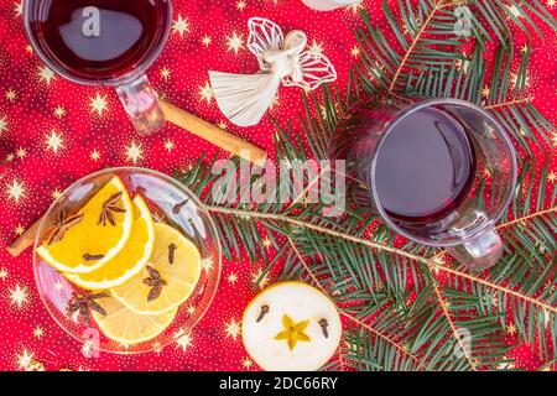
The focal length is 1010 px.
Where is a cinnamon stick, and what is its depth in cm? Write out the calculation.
Pixel: (213, 134)
Edge pixels: (160, 102), (265, 160)
Apparent size = √((265 - 160)² + (160 - 102)²) = 120 px
True size ≈ 8.0 cm
Depth = focal length · true size / apparent size = 1010 · 8.0 / 120 = 67.3 cm
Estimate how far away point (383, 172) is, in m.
0.64
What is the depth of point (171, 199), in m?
0.67
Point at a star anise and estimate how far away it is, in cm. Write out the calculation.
Pixel: (86, 305)
Edge pixels: (67, 308), (109, 295)
Apparent size = √((109 - 67)² + (308 - 295)²) = 44 px
True size ≈ 2.9 cm
Depth = focal length · true size / apparent size = 1010 · 2.9 / 44 = 66.6 cm
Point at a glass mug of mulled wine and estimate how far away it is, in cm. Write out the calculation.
Pixel: (431, 171)
Edge pixels: (347, 116), (498, 218)
Apparent size = √((498 - 347)² + (218 - 116)²) = 182 px
True size ≈ 11.7 cm
Depth = focal length · true size / apparent size = 1010 · 11.7 / 182 = 64.9 cm
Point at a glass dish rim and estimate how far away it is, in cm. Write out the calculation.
Pixel: (108, 171)
Edge pixels: (34, 265), (217, 230)
Apparent size = √((217 - 34)² + (265 - 230)²) = 186 px
True size ≈ 12.5 cm
Depth = focal length · true size / apparent size = 1010 · 12.5 / 186 = 67.9 cm
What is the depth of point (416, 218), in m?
0.65
